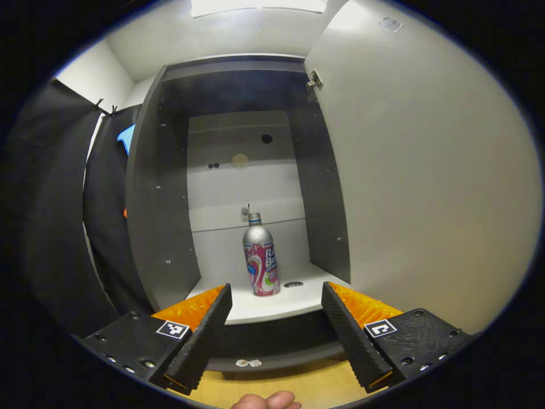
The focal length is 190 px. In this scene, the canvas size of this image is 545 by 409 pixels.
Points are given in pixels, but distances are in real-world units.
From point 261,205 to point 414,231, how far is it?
0.45 meters

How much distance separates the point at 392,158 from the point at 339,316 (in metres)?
0.21

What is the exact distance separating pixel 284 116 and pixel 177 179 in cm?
45.7

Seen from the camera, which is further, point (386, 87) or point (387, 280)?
point (387, 280)

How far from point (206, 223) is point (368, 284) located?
464mm

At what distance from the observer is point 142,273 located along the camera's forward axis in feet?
0.68

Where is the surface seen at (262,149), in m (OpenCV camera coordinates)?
(-0.035, -0.211, 0.584)

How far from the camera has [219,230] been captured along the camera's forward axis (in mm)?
531

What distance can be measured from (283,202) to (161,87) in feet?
1.69

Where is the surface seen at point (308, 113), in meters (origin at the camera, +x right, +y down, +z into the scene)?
(0.092, -0.270, 0.416)

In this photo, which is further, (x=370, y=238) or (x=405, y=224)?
(x=370, y=238)

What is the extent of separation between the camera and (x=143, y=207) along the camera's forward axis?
0.826 feet

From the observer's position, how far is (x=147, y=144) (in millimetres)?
264

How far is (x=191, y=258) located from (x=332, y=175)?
0.44 meters

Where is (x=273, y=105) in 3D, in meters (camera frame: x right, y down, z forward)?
(-0.001, -0.396, 0.557)

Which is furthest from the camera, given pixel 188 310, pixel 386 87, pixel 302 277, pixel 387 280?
pixel 302 277

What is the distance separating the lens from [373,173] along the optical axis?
0.23 m

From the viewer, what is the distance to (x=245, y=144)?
22.62 inches

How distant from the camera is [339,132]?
0.30 m

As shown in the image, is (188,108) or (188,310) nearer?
(188,310)

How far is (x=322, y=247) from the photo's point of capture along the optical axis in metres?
0.44

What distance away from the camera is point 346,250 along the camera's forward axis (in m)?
0.32

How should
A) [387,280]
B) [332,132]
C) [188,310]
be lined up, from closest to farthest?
[188,310] → [387,280] → [332,132]
